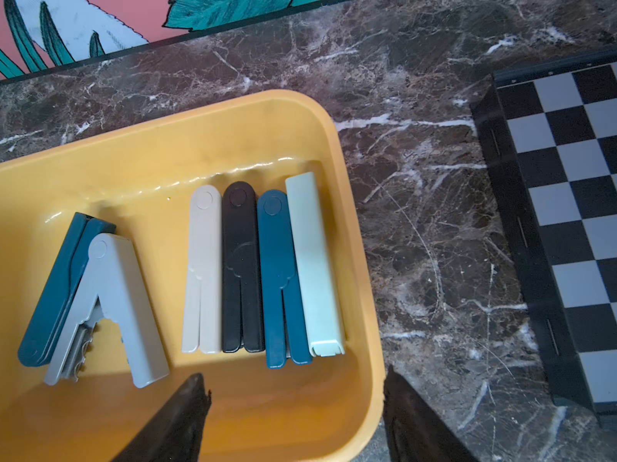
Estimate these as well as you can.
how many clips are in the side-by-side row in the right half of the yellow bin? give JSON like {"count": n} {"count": 4}
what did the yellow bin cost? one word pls Unknown
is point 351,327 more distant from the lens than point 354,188 nope
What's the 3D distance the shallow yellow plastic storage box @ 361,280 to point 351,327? 5.6 cm
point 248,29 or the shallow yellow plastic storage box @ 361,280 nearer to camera the shallow yellow plastic storage box @ 361,280
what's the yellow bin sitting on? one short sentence The yellow bin is on a dark marbled surface.
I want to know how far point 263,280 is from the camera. 21.9 cm
